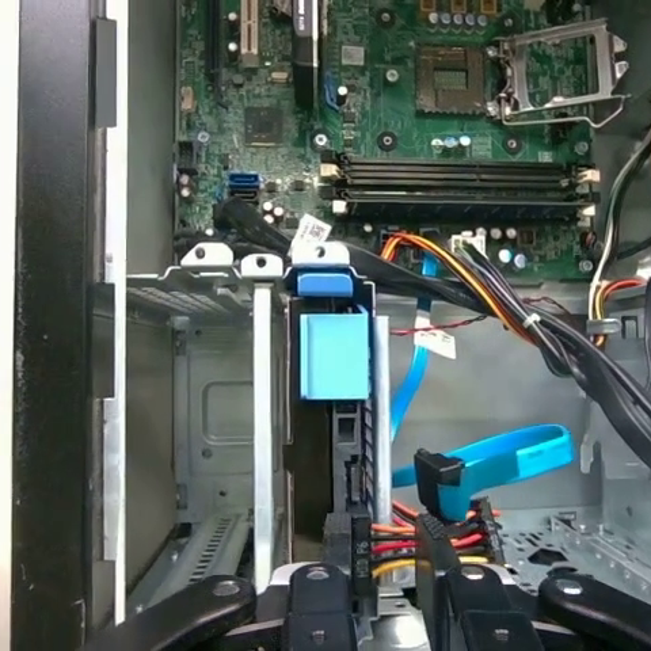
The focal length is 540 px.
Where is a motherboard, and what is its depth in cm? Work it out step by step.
Location: (343, 111)
Edges: (178, 141), (590, 141)
Size in pixels = 590 - 178 = 412 px
Physical size ≈ 24.0 cm
Depth = focal length · physical size / size in pixels = 540 · 24.0 / 412 = 31.5 cm
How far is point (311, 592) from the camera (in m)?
0.106
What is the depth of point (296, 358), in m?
0.166
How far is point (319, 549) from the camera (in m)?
0.166
